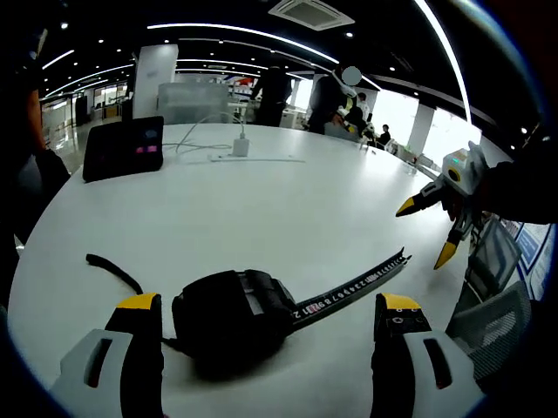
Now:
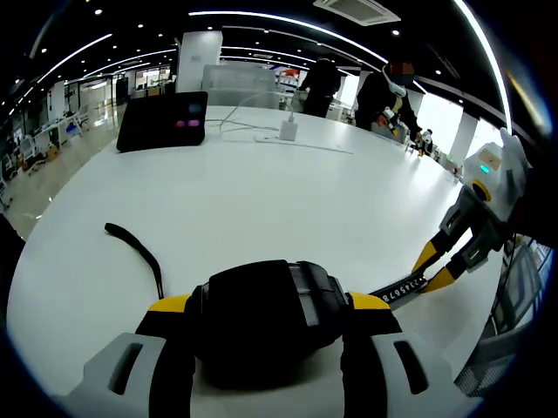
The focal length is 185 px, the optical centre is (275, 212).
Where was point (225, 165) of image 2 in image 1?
[184, 188]
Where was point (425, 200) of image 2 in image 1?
[378, 196]
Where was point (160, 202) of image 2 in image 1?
[131, 230]
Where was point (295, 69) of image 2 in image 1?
[249, 77]
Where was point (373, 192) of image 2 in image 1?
[324, 196]
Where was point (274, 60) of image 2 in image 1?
[228, 70]
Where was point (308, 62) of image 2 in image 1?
[261, 70]
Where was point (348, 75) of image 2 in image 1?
[302, 79]
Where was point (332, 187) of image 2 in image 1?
[284, 198]
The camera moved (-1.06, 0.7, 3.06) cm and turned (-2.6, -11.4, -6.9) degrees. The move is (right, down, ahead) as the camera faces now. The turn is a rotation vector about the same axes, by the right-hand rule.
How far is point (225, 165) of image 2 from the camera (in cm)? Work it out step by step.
Match in image 1: (184, 188)
Lens distortion: too large to triangulate
Depth ~ 31.8 cm
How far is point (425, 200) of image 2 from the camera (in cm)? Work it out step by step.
Match in image 1: (378, 196)
Lens distortion: too large to triangulate
Depth ~ 38.6 cm
